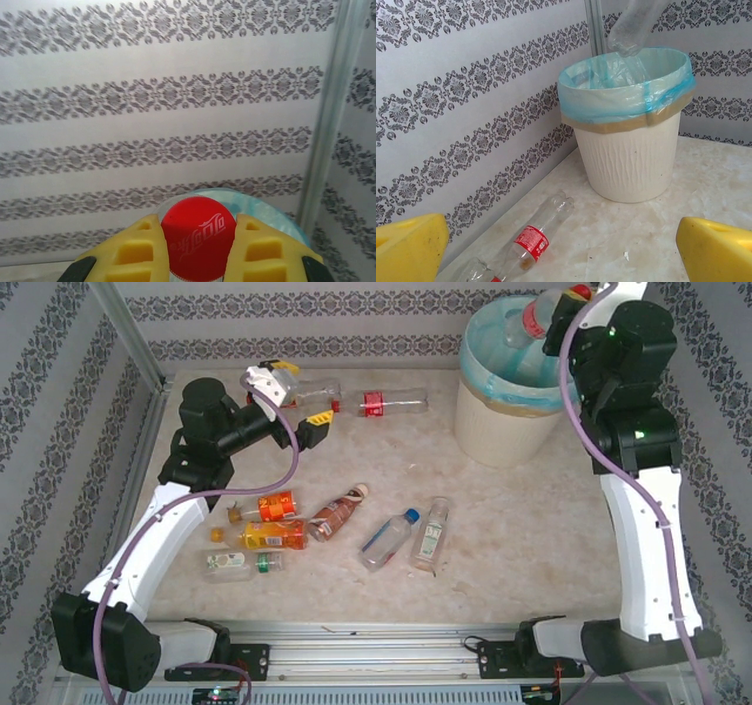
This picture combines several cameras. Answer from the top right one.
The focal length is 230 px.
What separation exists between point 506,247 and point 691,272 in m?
0.507

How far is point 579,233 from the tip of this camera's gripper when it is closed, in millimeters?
454

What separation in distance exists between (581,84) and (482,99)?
0.241 metres

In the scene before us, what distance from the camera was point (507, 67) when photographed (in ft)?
1.847

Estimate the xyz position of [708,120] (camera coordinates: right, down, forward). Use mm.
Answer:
(465, -70, 718)

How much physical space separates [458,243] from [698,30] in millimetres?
818

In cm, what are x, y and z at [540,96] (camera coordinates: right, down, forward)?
(-5.7, -13.3, 66.4)

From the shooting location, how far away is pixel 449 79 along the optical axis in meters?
0.465

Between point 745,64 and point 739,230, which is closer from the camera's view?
point 739,230

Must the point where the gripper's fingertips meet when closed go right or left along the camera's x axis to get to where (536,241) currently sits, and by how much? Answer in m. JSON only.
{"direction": "left", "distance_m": 0.047}

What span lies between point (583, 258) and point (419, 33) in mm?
525

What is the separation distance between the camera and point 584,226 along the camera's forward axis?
52.6 cm

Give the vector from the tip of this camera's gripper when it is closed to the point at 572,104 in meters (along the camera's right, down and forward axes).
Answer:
(0.022, -0.108, 0.358)

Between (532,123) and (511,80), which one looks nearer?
(511,80)

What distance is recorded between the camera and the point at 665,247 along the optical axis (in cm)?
44.3

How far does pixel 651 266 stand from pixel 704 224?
40.8 cm

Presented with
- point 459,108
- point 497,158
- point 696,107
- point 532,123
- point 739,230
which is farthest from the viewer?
point 696,107

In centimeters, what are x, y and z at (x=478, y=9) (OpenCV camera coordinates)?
(-17.3, -28.1, 48.3)

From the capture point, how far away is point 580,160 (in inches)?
29.18

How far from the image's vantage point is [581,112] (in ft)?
1.448

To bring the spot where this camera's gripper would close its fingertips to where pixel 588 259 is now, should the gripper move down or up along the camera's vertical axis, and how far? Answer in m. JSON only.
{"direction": "down", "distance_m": 0.198}

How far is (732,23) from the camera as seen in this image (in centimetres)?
56.4

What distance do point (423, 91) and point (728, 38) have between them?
2.374 feet

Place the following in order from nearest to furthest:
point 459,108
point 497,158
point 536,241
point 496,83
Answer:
point 536,241
point 459,108
point 496,83
point 497,158

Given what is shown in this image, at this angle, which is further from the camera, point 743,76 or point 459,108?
point 743,76

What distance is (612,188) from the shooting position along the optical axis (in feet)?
1.766

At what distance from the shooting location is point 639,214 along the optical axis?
51.9cm
